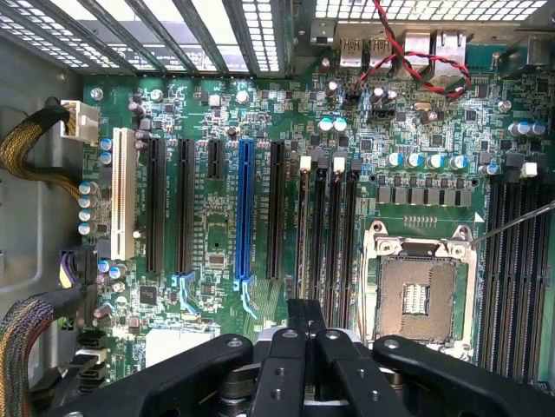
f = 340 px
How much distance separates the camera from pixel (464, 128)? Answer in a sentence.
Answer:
It's about 221mm away.
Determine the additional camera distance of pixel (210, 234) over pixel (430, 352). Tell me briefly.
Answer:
Around 134mm deeper.
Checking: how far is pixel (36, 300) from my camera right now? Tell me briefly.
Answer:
168mm or so.
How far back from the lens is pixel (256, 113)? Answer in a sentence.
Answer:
Its depth is about 227mm.
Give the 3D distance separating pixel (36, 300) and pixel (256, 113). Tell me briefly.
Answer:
Best guess: 163mm.
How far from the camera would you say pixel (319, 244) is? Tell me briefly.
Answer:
Somewhere near 226mm.
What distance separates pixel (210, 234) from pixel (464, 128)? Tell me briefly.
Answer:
~182mm
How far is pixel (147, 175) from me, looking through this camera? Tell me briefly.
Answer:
About 225mm.
